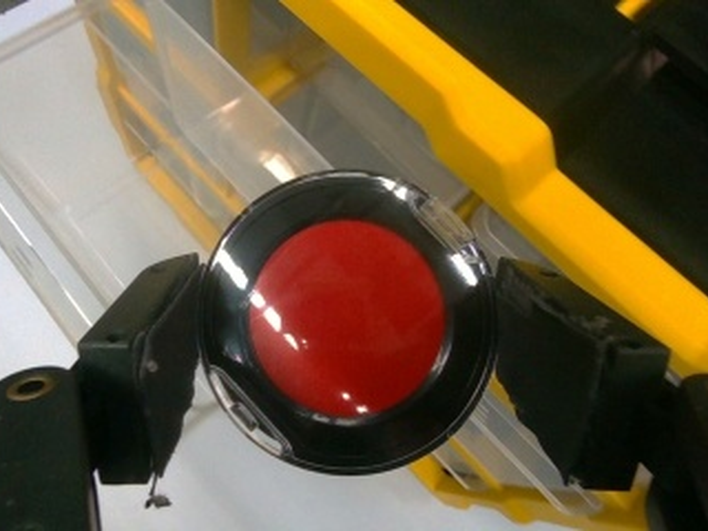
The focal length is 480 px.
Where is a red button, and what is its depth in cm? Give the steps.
Location: (346, 319)
Edge pixels: (278, 387), (418, 247)
Apparent size = √((418 - 278)² + (387 - 247)²) = 198 px
Real size ≈ 3.5 cm
Distance = focal length × real size / apparent size = 480 × 3.5 / 198 = 8.5 cm
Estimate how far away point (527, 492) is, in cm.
24.3
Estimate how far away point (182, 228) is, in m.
0.440
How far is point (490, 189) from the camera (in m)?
0.118
